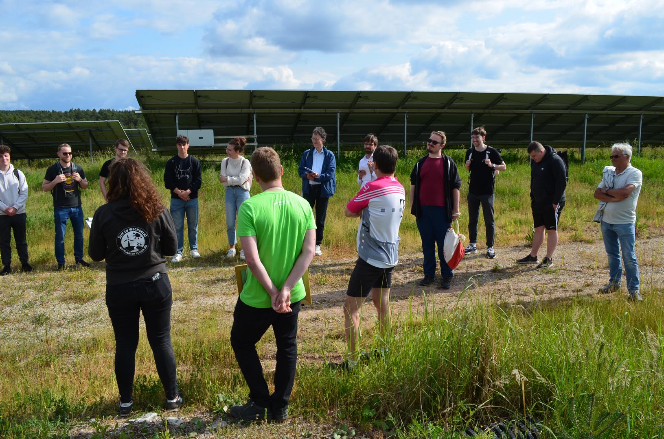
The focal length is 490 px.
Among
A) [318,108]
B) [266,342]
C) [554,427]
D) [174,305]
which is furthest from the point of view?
[318,108]

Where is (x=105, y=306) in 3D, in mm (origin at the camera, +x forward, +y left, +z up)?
(6664, 3083, -1182)

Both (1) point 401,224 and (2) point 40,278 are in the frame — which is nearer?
(2) point 40,278

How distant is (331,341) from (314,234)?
6.39 feet

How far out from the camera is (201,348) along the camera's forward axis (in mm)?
4848

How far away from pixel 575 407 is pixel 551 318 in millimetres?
1708

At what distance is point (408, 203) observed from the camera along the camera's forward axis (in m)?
12.6

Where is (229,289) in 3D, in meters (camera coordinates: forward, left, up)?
(7.33, 1.54, -1.05)

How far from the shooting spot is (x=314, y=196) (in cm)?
880

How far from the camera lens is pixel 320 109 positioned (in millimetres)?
16625

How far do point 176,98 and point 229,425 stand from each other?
13.2 meters

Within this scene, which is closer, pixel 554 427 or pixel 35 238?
pixel 554 427

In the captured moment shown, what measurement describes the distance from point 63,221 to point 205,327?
455 centimetres

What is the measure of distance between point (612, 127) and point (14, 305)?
22.3 m

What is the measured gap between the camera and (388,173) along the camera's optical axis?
4.55m

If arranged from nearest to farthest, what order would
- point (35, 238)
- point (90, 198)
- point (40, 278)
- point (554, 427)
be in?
point (554, 427) < point (40, 278) < point (35, 238) < point (90, 198)

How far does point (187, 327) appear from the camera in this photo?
5695mm

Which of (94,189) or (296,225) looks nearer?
(296,225)

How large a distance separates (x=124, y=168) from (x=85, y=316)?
3.57 m

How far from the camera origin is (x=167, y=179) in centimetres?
876

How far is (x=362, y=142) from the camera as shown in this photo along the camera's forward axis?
62.8 ft

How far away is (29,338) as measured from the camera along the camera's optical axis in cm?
557

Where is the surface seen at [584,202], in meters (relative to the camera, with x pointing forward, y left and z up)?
(13.54, -6.97, 0.48)
